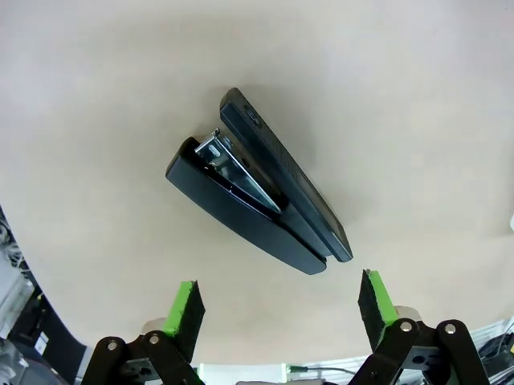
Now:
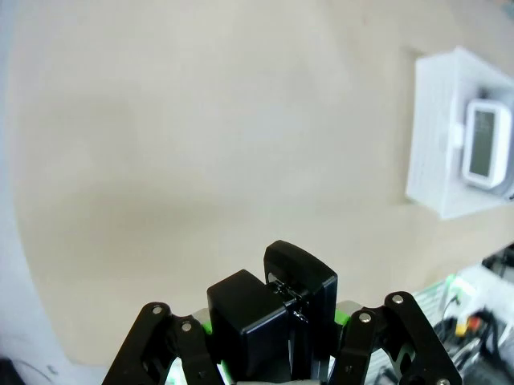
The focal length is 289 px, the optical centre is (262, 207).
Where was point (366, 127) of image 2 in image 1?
[477, 122]
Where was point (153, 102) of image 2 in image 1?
[124, 73]
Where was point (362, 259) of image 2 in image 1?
[429, 294]
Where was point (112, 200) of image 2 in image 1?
[89, 202]
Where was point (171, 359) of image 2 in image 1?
on the gripper
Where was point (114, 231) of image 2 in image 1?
[97, 237]
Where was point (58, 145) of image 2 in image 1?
[23, 137]
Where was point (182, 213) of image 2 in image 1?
[178, 226]
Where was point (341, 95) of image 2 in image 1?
[445, 66]
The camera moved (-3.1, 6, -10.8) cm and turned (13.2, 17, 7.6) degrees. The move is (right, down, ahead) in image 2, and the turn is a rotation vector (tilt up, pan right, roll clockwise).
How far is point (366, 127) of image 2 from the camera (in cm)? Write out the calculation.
In image 1: (477, 122)
Lens distortion: too large to triangulate
Depth by eye ≈ 31.8 cm
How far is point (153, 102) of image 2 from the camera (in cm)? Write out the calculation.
In image 1: (124, 73)
Lens distortion: too large to triangulate
Depth by eye ≈ 23.0 cm
